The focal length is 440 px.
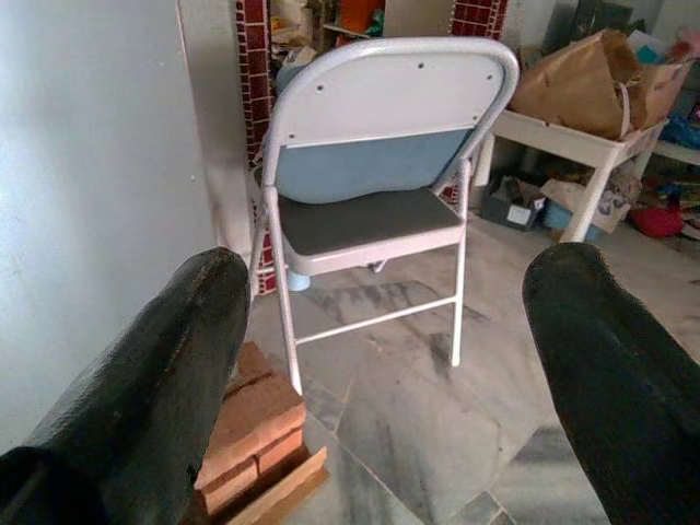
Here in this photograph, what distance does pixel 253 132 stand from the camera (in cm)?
99.4

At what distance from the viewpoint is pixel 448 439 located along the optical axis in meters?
0.917

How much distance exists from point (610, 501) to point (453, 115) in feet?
2.499

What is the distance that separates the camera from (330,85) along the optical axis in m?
0.600

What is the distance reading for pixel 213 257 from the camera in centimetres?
9.1

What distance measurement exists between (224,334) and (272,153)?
62.1 centimetres

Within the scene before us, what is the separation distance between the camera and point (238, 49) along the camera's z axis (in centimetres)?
89.9

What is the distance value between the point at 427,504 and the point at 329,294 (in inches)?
24.08

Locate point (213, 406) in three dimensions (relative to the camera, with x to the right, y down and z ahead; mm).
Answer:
(-26, 28, 82)

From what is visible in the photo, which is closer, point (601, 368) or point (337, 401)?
point (601, 368)

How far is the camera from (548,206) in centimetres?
156.6

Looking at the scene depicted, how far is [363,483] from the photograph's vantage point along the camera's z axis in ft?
2.739

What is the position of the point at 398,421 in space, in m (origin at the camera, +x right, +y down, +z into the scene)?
(0.100, 0.354, 0.943)

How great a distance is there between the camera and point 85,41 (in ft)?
1.290

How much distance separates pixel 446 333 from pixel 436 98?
0.649m

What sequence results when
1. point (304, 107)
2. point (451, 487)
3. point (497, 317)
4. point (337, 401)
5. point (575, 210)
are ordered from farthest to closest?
point (575, 210) → point (497, 317) → point (337, 401) → point (451, 487) → point (304, 107)

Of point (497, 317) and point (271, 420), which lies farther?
point (497, 317)

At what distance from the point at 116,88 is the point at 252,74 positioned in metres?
0.552

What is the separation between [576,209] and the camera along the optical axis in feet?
4.787

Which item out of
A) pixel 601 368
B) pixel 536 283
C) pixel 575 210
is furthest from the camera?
pixel 575 210

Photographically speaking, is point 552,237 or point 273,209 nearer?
point 273,209

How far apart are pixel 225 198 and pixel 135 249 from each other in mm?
540

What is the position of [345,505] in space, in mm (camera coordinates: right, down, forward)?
(-13, 456, 802)
